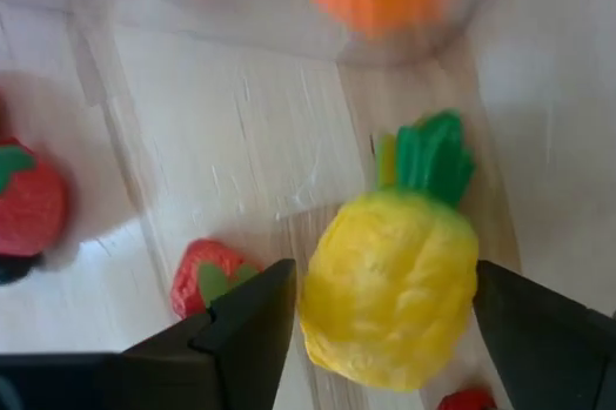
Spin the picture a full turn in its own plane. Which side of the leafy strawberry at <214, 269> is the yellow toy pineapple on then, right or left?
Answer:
right
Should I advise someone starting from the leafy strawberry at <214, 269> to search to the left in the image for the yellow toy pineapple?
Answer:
no
